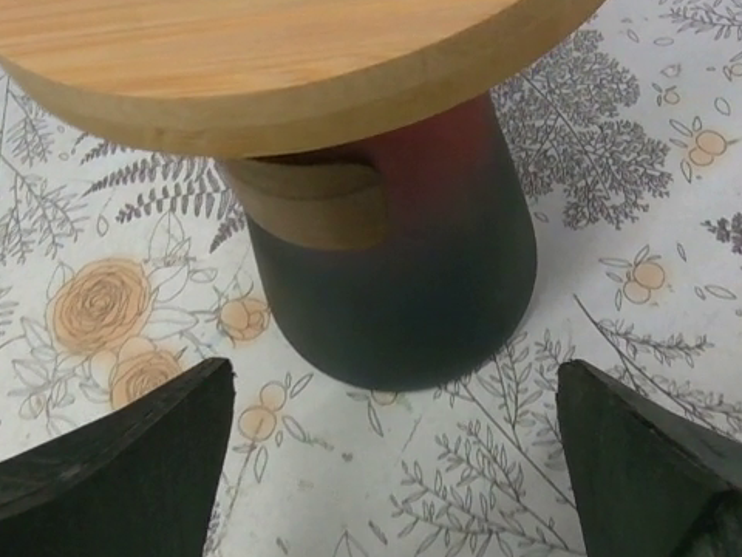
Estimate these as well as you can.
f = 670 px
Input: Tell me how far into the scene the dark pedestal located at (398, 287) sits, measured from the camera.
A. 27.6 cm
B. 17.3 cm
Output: B
